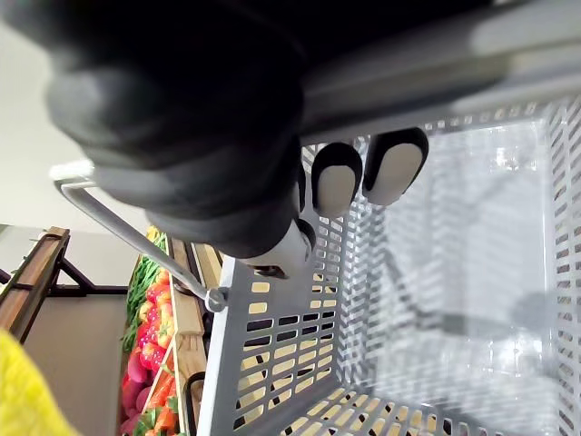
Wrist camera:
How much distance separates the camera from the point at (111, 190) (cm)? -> 6.1
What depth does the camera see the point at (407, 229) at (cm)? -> 31.1
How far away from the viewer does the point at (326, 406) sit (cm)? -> 25.1
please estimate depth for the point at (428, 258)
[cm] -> 29.9
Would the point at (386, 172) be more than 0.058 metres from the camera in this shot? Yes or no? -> Yes.
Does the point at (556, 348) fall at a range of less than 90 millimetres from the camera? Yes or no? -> No.
